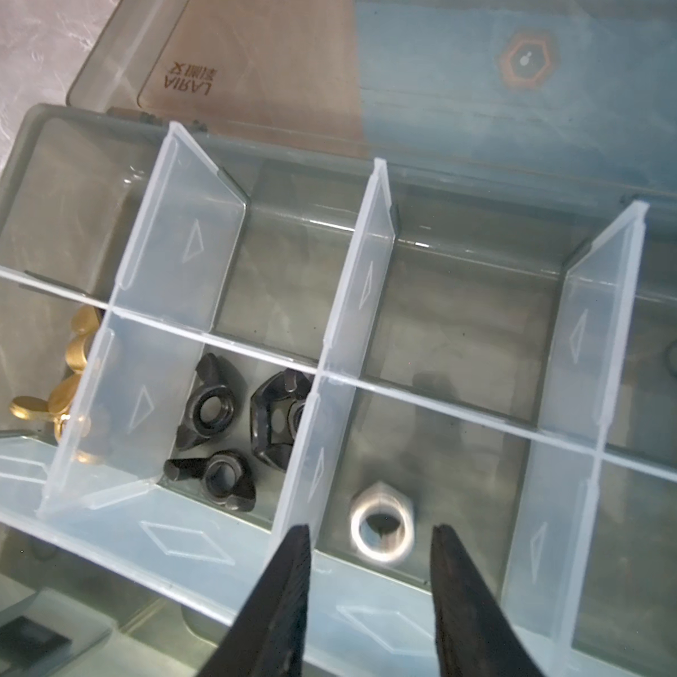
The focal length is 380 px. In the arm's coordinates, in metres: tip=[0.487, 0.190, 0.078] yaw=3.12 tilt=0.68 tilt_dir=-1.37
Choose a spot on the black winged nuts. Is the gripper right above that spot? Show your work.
Black winged nuts: pixel (215, 416)
Where the gripper would land: (388, 497)
Error right in the picture ≈ -0.074 m
Error up in the picture ≈ 0.028 m
Picture right, in the arm's axes = (cos(yaw), sin(yaw)) = (cos(3.12), sin(3.12)) = (-1.000, 0.022)
Picture up, in the arm's axes = (-sin(yaw), cos(yaw)) = (-0.022, -1.000)
Move = error right × picture right + error up × picture up = -0.074 × (-1.000, 0.022) + 0.028 × (-0.022, -1.000) = (0.073, -0.030) m
New position = tip + move = (0.487, 0.190) + (0.073, -0.030) = (0.560, 0.160) m
Length of the move = √(0.073² + (-0.030)²) = 0.079 m
Lined up (within 0.02 m)? 0.079 ≥ 0.02, so no
